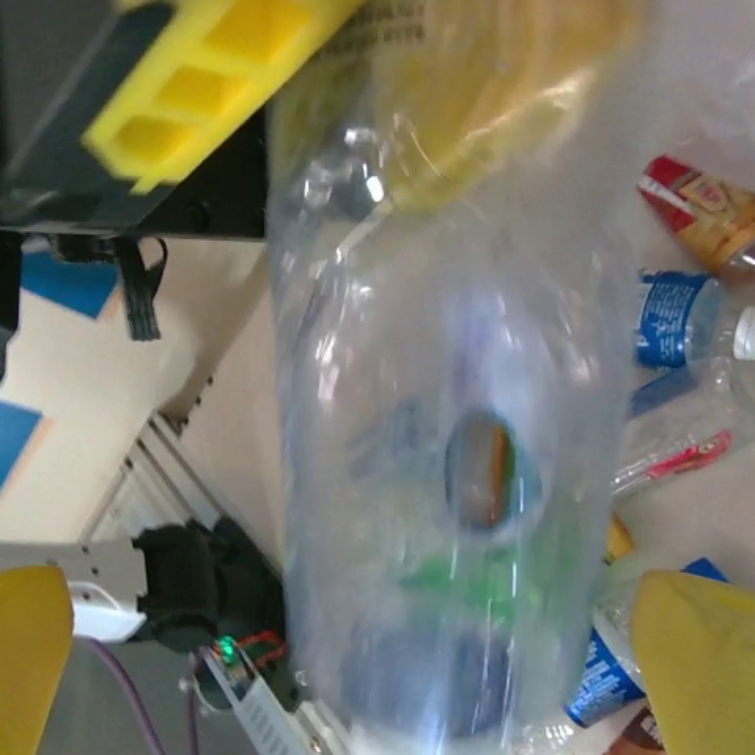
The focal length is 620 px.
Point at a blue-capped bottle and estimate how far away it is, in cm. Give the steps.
Pixel: (689, 323)
Edges: (712, 277), (712, 356)
Size in pixels = 356 − 277 = 79 px
True size ≈ 4.7 cm
Depth = focal length × true size ÷ size in pixels = 620 × 4.7 ÷ 79 = 36.9 cm
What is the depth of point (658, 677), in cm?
8.8
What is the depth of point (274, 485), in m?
0.613
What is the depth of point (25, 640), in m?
0.083
